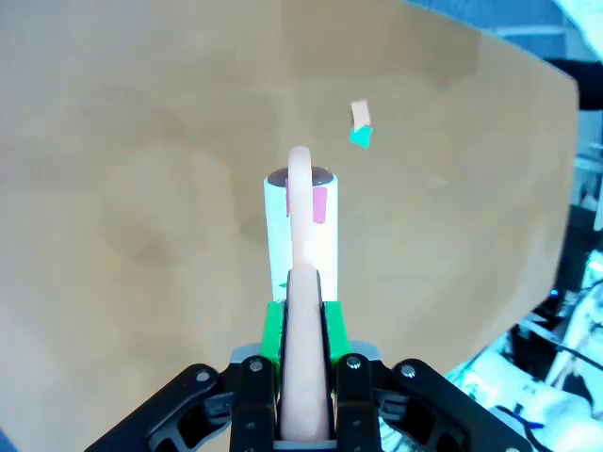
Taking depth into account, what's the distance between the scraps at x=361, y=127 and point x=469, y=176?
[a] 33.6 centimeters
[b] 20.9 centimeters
b
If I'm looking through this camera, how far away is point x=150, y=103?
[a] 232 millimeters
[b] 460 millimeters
a
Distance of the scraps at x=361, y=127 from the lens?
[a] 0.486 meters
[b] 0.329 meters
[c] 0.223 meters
b
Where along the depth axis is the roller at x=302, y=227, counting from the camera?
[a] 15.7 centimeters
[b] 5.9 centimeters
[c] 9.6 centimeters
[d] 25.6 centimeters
a
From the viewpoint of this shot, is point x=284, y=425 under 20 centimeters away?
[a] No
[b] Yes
b
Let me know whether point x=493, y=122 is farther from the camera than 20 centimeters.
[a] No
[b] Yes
b
